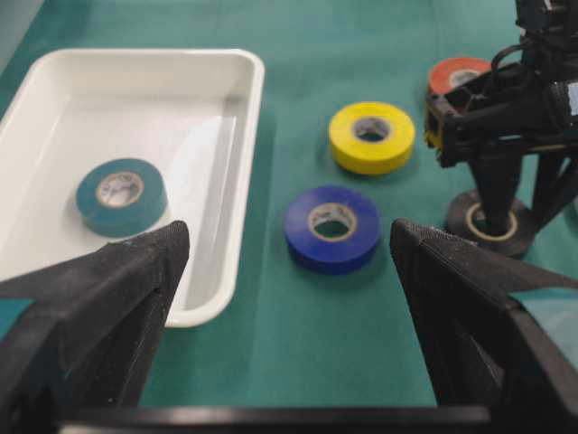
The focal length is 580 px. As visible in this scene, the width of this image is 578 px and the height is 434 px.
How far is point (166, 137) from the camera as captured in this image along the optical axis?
0.538 m

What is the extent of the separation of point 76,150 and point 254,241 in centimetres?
20.0

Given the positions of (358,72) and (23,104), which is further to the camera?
(358,72)

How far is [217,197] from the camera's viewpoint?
48.9 cm

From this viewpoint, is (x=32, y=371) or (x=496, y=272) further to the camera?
(x=496, y=272)

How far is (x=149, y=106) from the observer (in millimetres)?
566

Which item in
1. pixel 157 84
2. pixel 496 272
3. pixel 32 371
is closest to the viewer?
pixel 32 371

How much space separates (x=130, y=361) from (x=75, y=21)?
63.0 cm

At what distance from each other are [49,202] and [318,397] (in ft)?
0.931

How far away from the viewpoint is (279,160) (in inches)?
20.25

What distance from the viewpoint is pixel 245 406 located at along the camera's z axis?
0.375 m

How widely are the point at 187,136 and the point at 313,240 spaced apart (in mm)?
177

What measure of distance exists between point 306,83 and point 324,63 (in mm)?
37

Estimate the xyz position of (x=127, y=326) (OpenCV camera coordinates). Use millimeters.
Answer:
(-36, 27, 135)

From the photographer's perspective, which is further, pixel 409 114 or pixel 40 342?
pixel 409 114

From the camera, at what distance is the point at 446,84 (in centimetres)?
54.4

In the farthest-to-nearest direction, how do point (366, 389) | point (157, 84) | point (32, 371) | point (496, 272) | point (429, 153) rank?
point (157, 84) > point (429, 153) > point (366, 389) > point (496, 272) > point (32, 371)

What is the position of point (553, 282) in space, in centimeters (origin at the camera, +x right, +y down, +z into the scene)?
(5.1, 1.3, 10.7)

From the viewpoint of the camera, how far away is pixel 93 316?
0.102 meters

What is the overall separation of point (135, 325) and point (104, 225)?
0.330 metres

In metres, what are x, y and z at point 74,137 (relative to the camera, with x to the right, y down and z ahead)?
(-0.196, -0.070, 0.543)

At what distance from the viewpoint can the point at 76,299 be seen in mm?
99

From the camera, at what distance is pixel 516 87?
1.149ft
